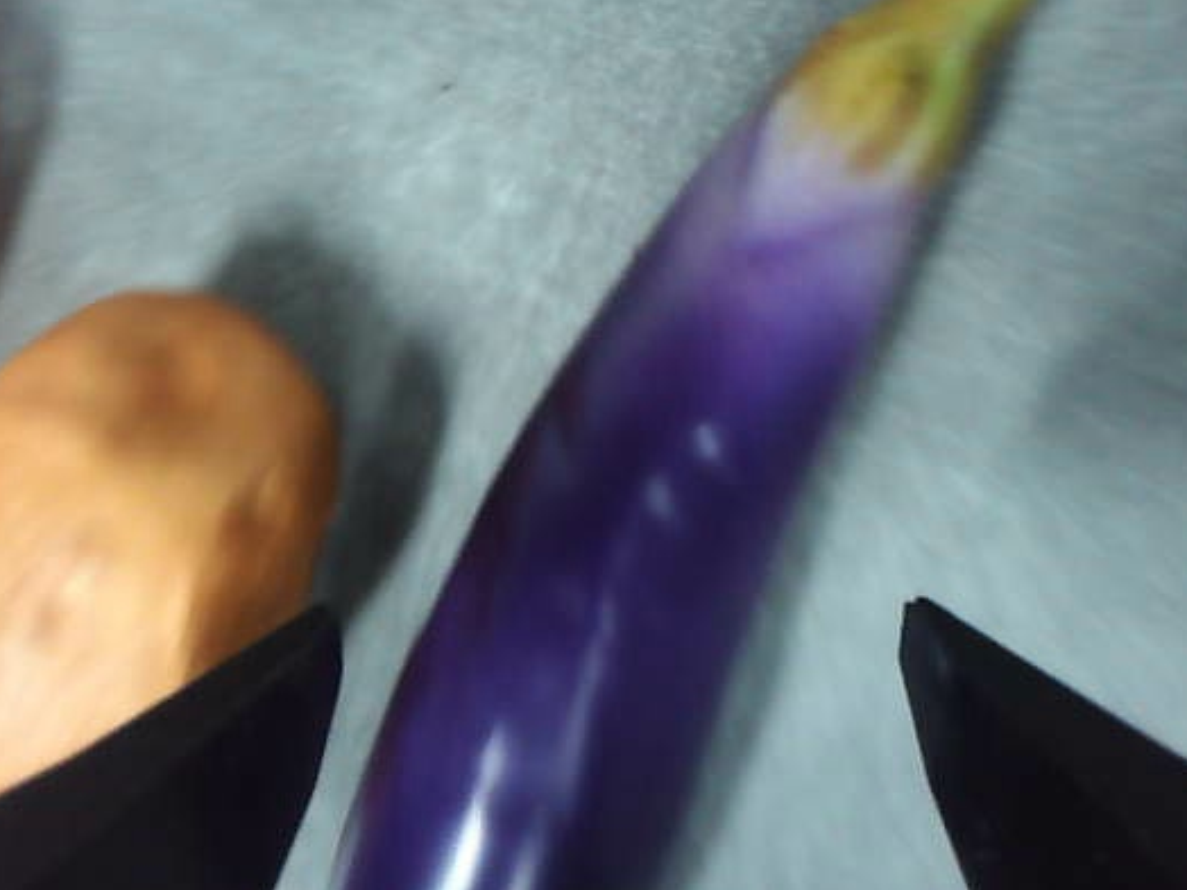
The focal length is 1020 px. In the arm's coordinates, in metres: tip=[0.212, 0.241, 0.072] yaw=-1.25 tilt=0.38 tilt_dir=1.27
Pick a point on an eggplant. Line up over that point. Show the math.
Eggplant: pixel (637, 508)
Where the gripper would land: (637, 626)
Error right in the picture ≈ -0.002 m
Error up in the picture ≈ 0.014 m
Picture right, in the arm's axes = (cos(yaw), sin(yaw)) = (cos(-1.25), sin(-1.25)) = (0.315, -0.949)
Picture up, in the arm's axes = (-sin(yaw), cos(yaw)) = (0.949, 0.315)
Move = error right × picture right + error up × picture up = -0.002 × (0.315, -0.949) + 0.014 × (0.949, 0.315) = (0.013, 0.006) m
Goal = tip + move = (0.212, 0.241) + (0.013, 0.006) = (0.225, 0.247) m
Length of the move = √(0.013² + 0.006²) = 0.014 m
Lined up to begin with (within 0.02 m)? 0.014 < 0.02, so yes
